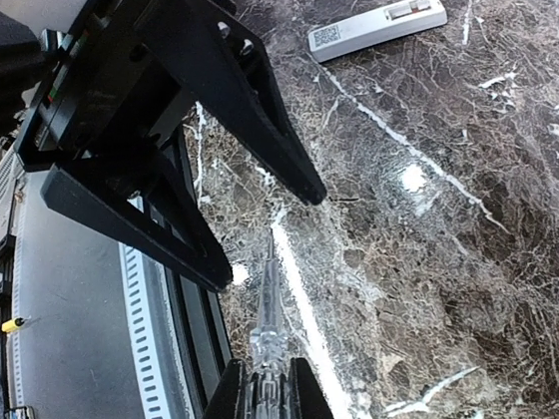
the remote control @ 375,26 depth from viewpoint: 30.3 centimeters
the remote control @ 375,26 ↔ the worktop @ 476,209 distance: 20.5 centimeters
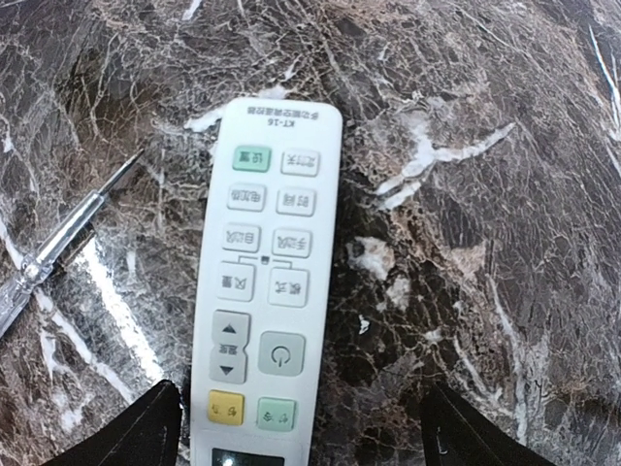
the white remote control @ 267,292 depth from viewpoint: 8.5 centimeters
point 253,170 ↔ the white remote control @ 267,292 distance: 3.3 centimeters
